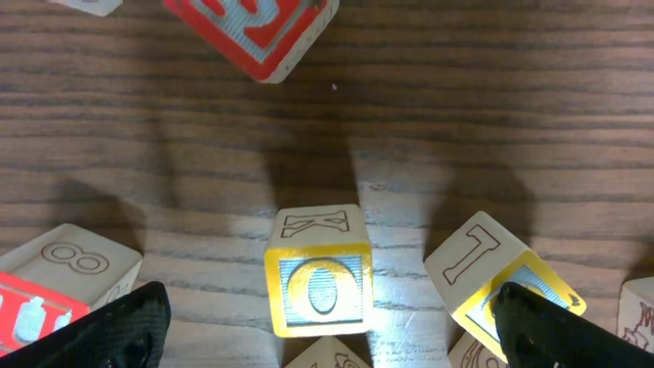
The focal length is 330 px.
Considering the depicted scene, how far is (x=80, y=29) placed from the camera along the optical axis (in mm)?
100

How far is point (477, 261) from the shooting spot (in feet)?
0.338

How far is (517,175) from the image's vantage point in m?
0.115

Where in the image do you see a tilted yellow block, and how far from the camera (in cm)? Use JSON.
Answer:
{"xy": [502, 278], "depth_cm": 9.5}

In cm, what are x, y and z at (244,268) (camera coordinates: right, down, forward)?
(-3.2, 3.1, 12.4)

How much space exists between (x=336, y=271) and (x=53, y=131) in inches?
4.07

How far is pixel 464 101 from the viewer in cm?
10.8

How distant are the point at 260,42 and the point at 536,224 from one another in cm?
11.3

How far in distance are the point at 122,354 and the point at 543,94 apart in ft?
0.469

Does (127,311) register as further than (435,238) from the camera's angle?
No

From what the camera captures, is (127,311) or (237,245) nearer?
(127,311)

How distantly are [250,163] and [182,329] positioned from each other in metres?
0.075

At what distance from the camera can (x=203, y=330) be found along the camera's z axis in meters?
0.132

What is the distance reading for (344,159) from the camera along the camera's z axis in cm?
11.3

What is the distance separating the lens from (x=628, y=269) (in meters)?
0.127

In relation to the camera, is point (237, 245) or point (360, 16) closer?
point (360, 16)

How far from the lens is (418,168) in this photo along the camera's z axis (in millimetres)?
114

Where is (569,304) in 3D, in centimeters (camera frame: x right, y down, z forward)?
(6.8, 3.4, 9.4)
